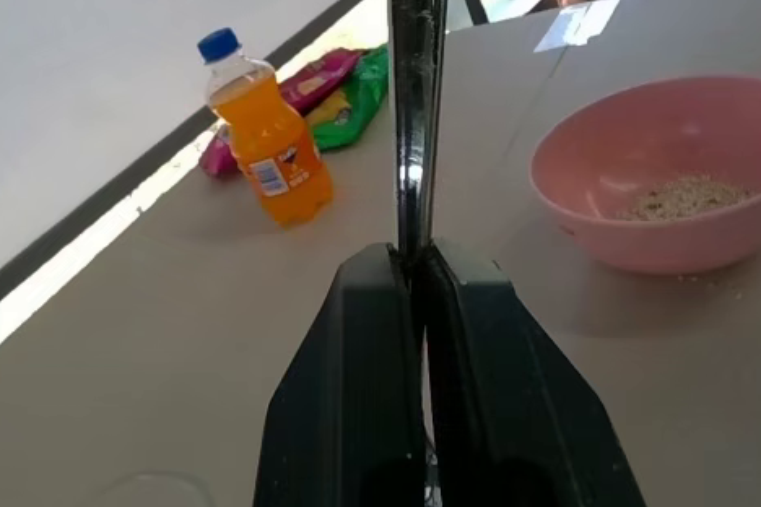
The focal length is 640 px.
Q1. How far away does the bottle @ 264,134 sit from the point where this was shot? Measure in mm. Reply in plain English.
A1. The range from the camera to the bottle @ 264,134 is 495mm.

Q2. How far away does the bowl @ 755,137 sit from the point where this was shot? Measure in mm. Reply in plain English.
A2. The range from the camera to the bowl @ 755,137 is 322mm.

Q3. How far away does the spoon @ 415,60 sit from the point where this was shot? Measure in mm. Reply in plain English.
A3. The range from the camera to the spoon @ 415,60 is 91mm.

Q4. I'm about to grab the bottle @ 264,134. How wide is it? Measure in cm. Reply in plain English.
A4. The breadth of the bottle @ 264,134 is about 5.8cm.

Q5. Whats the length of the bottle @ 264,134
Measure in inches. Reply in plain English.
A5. The estimated length of the bottle @ 264,134 is 6.5in.

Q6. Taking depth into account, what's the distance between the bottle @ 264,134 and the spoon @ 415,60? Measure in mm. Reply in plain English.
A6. The straight-line distance between the bottle @ 264,134 and the spoon @ 415,60 is 411mm.

